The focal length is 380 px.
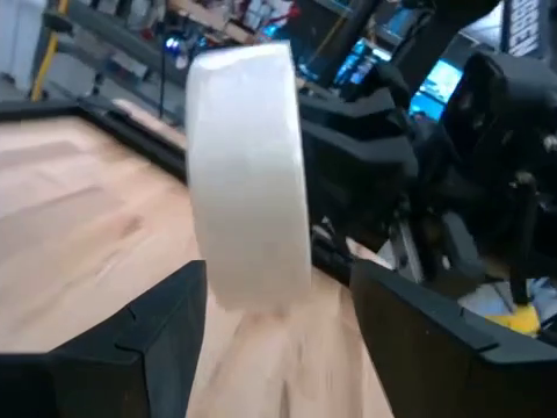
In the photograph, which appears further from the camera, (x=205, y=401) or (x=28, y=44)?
(x=28, y=44)

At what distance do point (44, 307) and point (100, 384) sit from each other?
25.9 cm

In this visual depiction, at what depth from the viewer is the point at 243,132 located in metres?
0.118

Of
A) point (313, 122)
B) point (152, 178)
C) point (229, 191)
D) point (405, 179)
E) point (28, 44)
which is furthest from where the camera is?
point (28, 44)

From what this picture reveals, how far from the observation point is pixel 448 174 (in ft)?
0.669

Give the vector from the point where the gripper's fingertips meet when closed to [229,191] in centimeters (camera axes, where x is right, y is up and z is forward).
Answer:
(-1.6, 2.6, 0.9)

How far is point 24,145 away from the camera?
0.405 metres

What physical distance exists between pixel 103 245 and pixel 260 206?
0.895ft

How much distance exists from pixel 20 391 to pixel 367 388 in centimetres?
38.9

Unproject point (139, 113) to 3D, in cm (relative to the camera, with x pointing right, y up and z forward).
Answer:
(-25.5, 17.6, 67.1)

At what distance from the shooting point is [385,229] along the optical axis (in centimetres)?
20.3

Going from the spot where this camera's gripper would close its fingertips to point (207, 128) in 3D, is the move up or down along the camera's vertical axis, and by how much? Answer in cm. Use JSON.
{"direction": "up", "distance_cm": 4.6}

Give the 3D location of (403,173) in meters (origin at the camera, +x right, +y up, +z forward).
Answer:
(0.059, 0.017, 0.185)

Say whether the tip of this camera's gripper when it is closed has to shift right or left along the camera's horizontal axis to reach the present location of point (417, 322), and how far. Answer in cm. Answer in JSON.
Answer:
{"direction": "right", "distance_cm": 2.6}

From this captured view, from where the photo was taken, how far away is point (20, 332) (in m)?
0.227

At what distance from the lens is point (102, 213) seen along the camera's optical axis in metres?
0.379

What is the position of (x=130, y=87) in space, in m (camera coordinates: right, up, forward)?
(-0.924, 0.757, 2.274)

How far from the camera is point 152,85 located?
2304mm

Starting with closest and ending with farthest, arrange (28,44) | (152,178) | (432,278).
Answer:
1. (432,278)
2. (152,178)
3. (28,44)

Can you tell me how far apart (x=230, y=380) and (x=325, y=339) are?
0.143 meters

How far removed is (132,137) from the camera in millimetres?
540

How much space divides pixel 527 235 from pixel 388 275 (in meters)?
0.141

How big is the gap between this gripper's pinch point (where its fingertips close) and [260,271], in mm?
21

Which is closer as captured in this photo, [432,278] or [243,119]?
[243,119]

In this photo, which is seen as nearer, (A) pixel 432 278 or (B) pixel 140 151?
(A) pixel 432 278

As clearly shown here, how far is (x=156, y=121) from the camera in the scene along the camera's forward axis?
26.69 inches

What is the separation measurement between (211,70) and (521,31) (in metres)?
0.277
